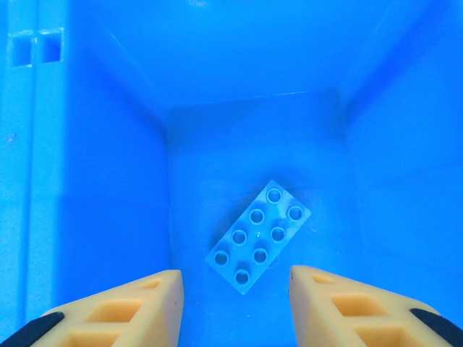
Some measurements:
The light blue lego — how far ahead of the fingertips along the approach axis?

approx. 6.6 cm

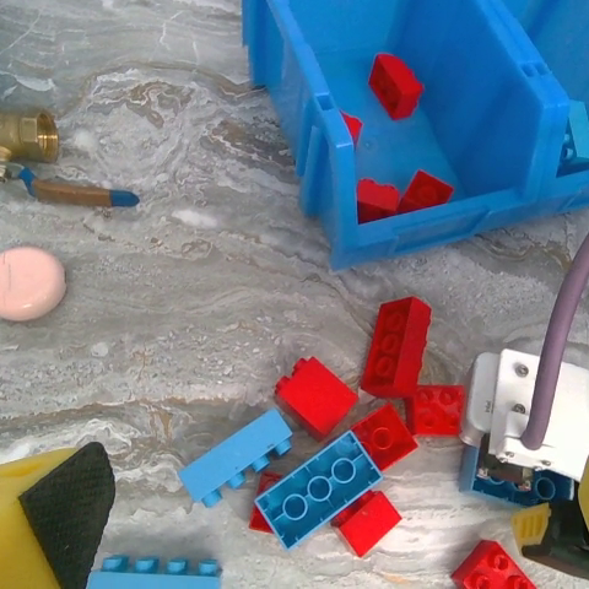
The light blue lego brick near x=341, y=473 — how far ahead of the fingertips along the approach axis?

approx. 12.9 cm

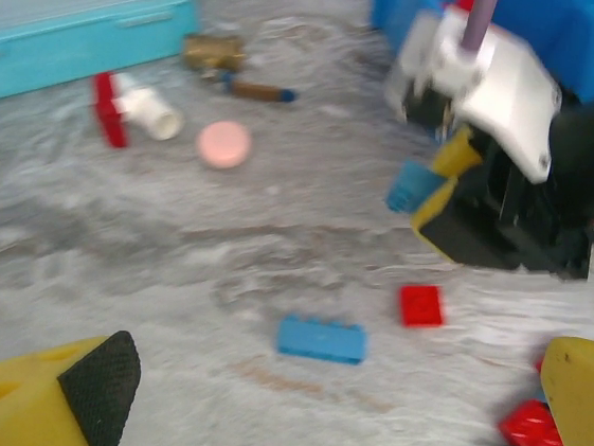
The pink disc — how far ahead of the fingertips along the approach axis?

approx. 30.2 cm

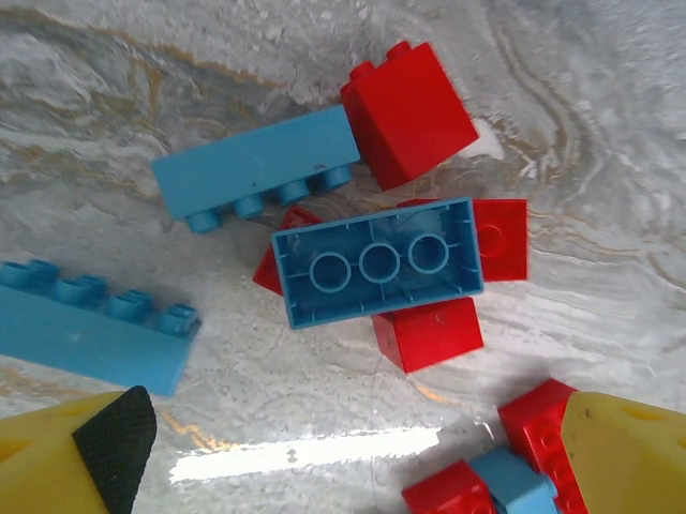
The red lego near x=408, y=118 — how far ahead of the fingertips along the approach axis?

approx. 8.1 cm

